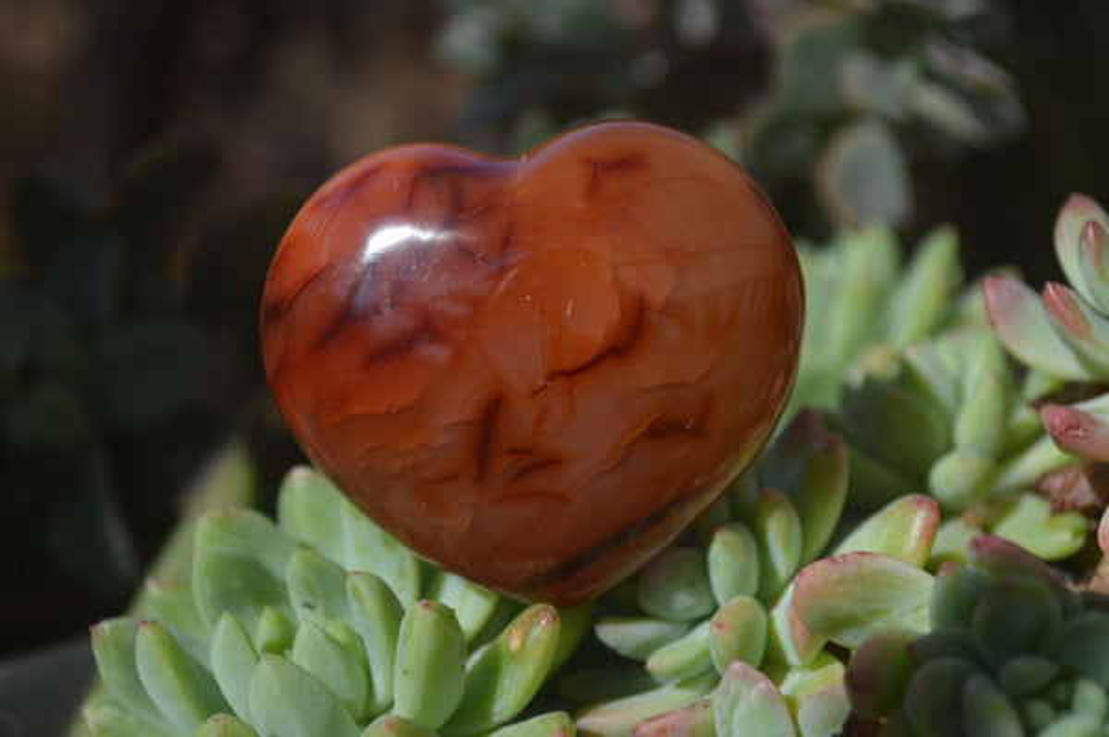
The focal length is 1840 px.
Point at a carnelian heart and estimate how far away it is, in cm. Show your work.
Pixel: (535, 348)
Opposite edges: (268, 370), (801, 322)
Size in pixels = √((801 − 268)² + (370 − 322)²) = 535 px
Real size ≈ 5.9 cm
Distance = focal length × real size / size in pixels = 1840 × 5.9 / 535 = 20.3 cm
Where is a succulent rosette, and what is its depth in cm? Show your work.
Pixel: (926, 394)
Opposite edges: (830, 242), (1045, 556)
Size in pixels = √((1045 − 830)² + (556 − 242)²) = 381 px
Real size ≈ 5.0 cm
Distance = focal length × real size / size in pixels = 1840 × 5.0 / 381 = 24.1 cm
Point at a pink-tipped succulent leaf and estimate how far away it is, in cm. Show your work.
Pixel: (1028, 327)
Opposite edges: (986, 277), (1074, 379)
Size in pixels = √((1074 − 986)² + (379 − 277)²) = 135 px
Real size ≈ 1.7 cm
Distance = focal length × real size / size in pixels = 1840 × 1.7 / 135 = 23.2 cm
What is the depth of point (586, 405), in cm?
20.1
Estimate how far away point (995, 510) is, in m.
0.229
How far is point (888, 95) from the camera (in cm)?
31.8
